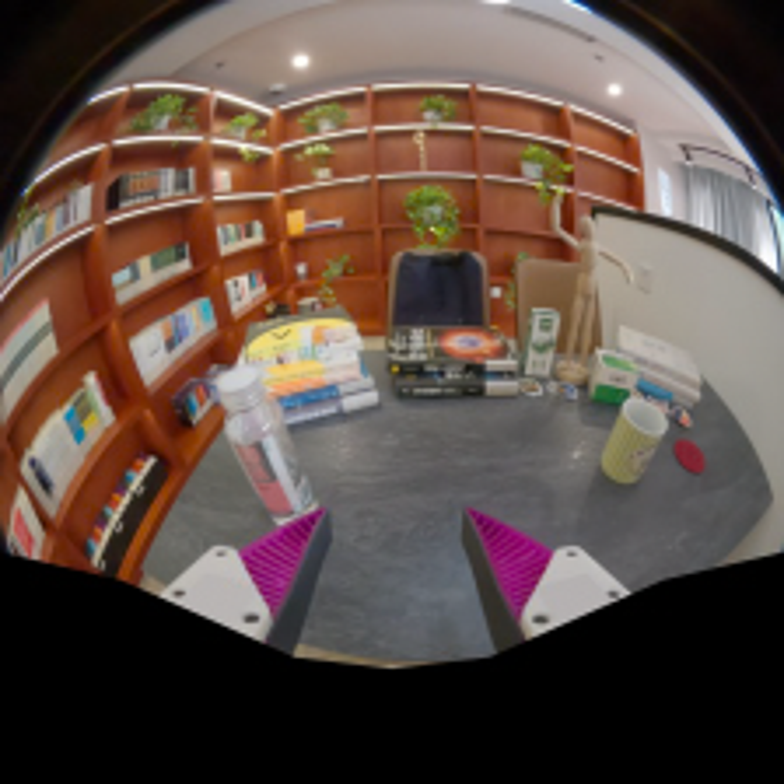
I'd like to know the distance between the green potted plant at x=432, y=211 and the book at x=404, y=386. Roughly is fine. 196 centimetres
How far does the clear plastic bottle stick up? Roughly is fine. 19 centimetres
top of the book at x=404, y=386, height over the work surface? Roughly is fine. 3 centimetres
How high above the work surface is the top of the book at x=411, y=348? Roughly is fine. 5 centimetres
